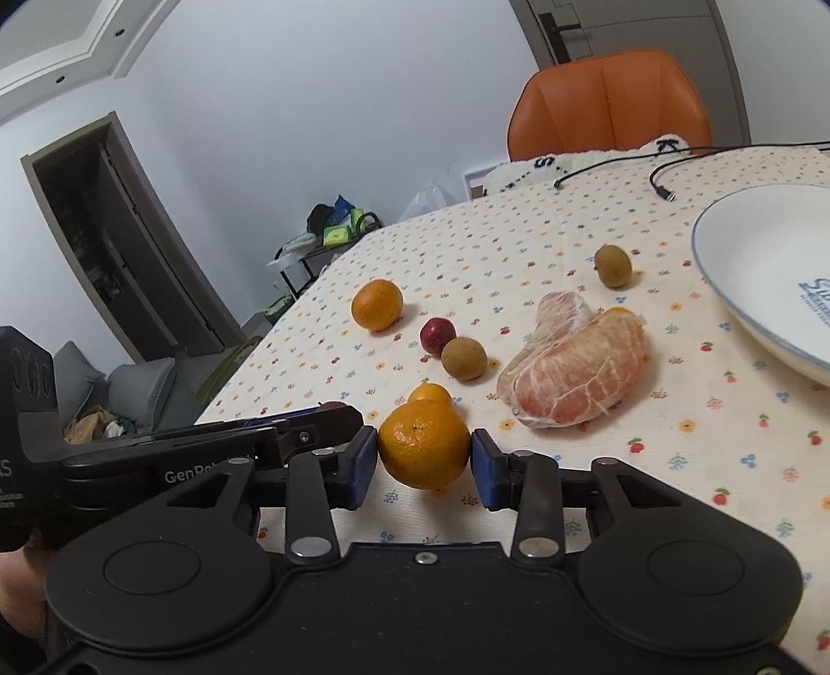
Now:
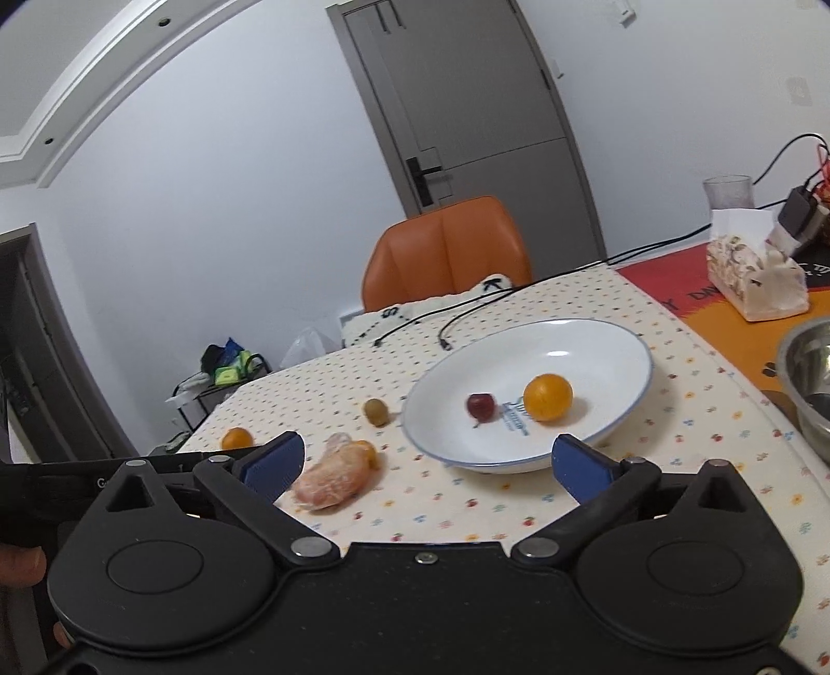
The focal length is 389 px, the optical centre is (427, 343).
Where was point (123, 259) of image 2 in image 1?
[217, 127]
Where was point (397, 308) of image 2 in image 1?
[552, 158]
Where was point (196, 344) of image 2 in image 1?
[303, 204]
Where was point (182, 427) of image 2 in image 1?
[284, 291]
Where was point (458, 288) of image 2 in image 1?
[623, 146]
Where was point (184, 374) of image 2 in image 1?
[288, 235]
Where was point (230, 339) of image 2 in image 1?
[339, 197]
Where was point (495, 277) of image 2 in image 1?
[671, 138]
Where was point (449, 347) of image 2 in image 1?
[672, 196]
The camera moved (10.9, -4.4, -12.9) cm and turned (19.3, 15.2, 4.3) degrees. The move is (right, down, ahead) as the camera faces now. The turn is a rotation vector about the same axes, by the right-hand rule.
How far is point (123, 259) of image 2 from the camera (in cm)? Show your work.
Same point in image 1: (217, 127)
Lens distortion: too large to triangulate
Depth ~ 182.5 cm
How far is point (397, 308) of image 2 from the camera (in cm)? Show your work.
Same point in image 1: (552, 158)
Lens distortion: too large to triangulate
Depth ~ 98.1 cm
